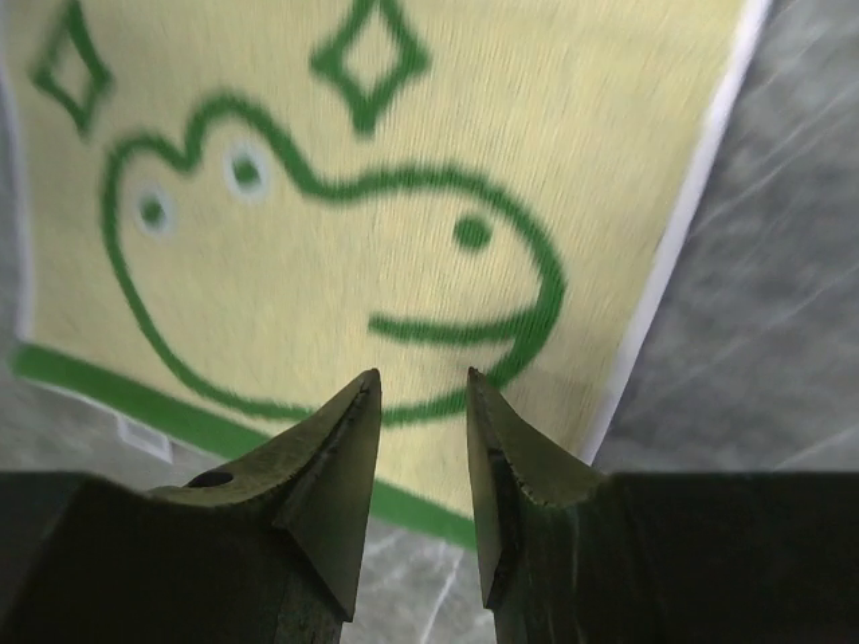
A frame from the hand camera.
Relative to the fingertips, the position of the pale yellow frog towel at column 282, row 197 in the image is higher.
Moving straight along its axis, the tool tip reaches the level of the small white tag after 3.3 cm.
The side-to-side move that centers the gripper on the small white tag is 13.8 cm to the left.
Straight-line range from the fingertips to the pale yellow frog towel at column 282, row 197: 8.0 cm.
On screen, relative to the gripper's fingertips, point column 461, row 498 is lower.
